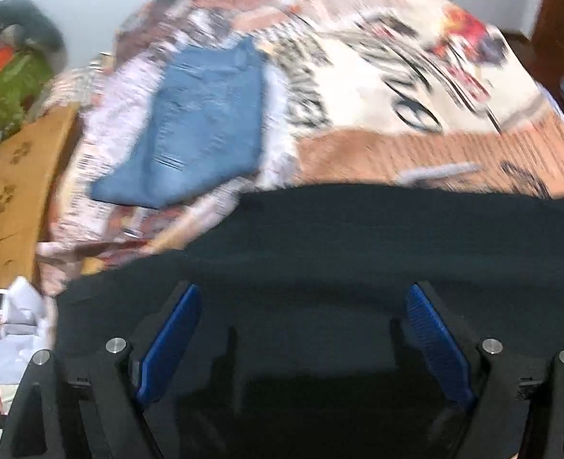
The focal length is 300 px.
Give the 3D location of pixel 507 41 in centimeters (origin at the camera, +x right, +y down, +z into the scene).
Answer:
(159.3, -132.1, 130.6)

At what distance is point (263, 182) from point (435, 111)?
22.3cm

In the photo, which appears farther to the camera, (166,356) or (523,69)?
(523,69)

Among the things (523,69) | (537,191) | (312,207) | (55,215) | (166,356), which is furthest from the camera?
(55,215)

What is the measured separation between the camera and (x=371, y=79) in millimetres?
305

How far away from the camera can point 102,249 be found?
0.291 m

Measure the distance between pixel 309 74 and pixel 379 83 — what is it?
0.283 feet

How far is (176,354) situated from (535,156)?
419mm

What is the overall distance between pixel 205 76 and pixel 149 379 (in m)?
0.448

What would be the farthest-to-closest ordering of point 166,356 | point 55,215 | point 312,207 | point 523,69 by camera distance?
point 55,215 → point 523,69 → point 312,207 → point 166,356

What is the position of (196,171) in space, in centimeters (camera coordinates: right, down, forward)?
(-9.8, -6.5, 32.2)

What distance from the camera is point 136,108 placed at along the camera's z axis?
0.415m

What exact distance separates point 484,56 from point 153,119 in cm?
54.3

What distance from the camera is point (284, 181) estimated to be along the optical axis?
0.274 meters

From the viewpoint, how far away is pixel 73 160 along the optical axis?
393 millimetres

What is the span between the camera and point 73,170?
0.368 metres

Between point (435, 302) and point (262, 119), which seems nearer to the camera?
point (435, 302)

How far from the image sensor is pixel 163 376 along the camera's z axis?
0.247 feet

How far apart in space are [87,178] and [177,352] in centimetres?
37.9

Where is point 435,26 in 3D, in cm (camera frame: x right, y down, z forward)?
(27.1, -36.1, 38.2)

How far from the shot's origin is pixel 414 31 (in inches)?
15.84

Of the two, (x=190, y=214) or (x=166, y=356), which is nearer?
(x=166, y=356)

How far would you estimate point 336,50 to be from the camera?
342 millimetres
